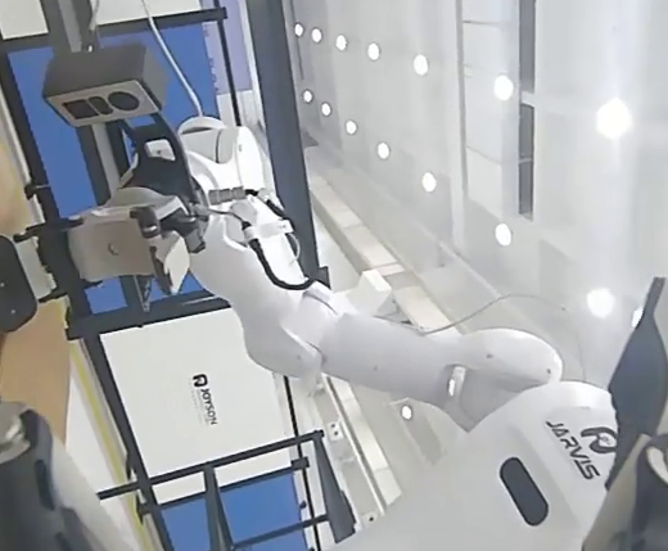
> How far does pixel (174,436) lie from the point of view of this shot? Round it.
150 in
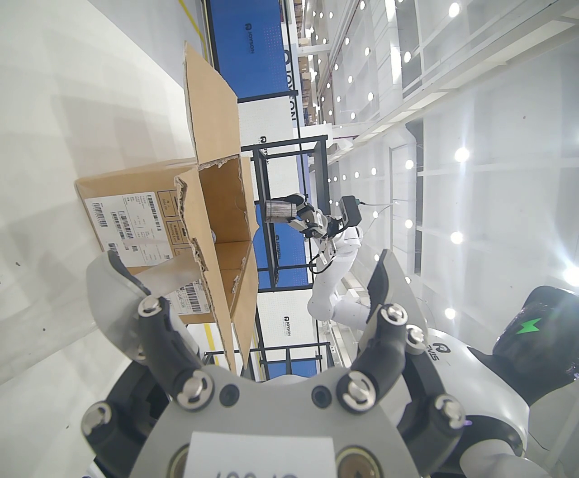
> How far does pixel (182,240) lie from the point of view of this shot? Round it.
11 in
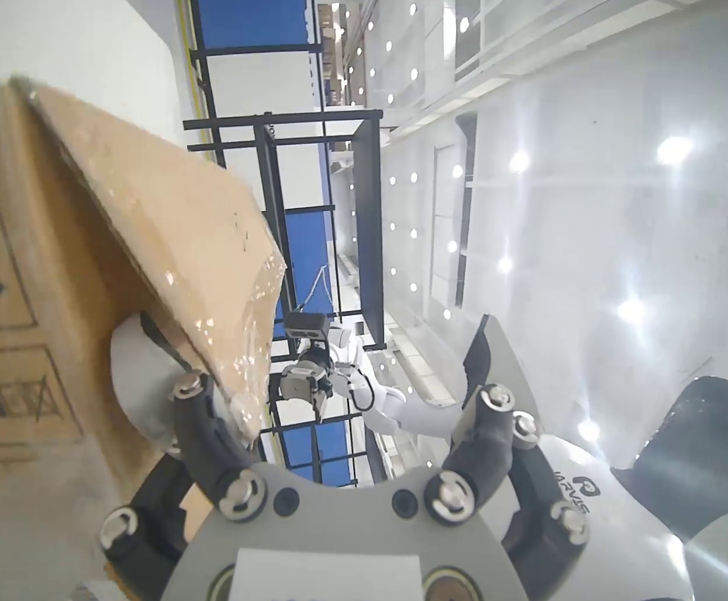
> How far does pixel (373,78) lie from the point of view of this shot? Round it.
233 in
